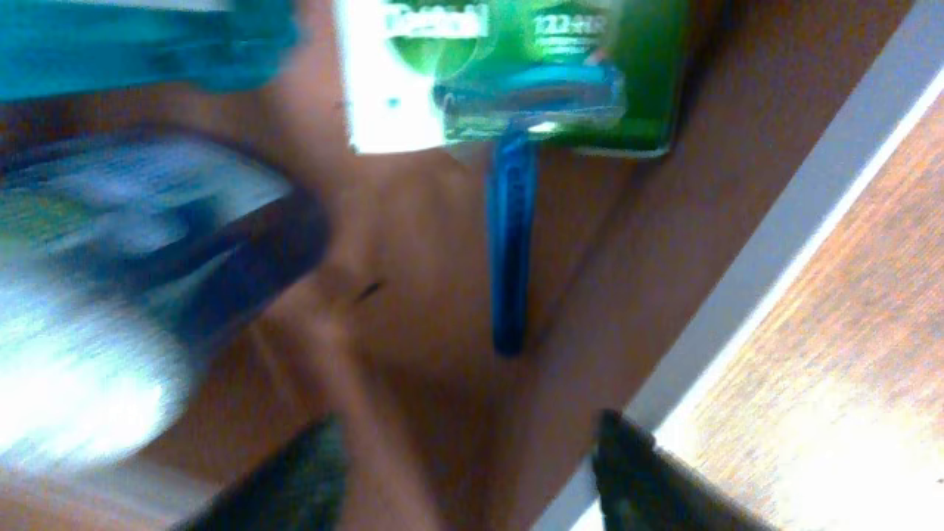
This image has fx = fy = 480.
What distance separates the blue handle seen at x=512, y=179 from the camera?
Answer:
I'd estimate 145 millimeters.
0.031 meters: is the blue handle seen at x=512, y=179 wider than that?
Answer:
No
